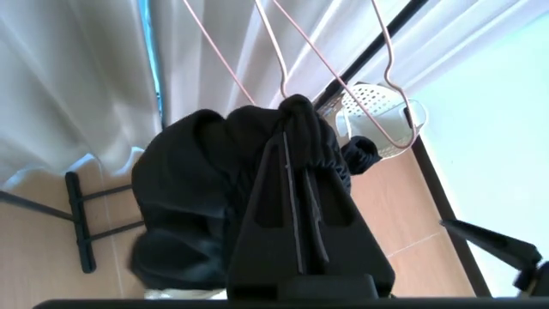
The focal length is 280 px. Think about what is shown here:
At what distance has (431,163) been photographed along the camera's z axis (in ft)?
5.39

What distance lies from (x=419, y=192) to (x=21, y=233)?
1.92 meters

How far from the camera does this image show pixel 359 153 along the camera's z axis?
1198 millimetres

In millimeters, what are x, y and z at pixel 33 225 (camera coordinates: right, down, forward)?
(-917, 278, 1080)

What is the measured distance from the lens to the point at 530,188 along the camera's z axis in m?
1.22

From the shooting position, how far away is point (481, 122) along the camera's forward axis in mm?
1347

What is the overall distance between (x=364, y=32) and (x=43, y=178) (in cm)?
132.8

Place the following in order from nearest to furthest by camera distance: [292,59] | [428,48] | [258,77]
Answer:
1. [292,59]
2. [258,77]
3. [428,48]

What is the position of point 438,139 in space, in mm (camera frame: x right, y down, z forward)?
(939, -79, 1570)

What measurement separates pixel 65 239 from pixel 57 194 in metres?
0.18

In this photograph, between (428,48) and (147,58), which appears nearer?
(147,58)

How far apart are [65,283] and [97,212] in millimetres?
273

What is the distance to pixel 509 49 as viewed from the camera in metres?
1.19

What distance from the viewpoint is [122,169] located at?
4.060 ft

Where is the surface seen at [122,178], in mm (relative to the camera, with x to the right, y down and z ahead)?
(-650, 107, 1224)

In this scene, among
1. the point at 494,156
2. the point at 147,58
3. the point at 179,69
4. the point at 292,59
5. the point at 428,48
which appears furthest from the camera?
the point at 494,156

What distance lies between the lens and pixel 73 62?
2.025 ft

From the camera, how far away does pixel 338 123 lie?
48.88 inches

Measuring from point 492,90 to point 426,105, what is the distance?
13.47 inches

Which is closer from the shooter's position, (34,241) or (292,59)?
(292,59)

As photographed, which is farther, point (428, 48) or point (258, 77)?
point (428, 48)

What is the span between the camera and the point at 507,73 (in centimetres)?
121.1

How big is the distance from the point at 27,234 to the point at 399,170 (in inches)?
70.86
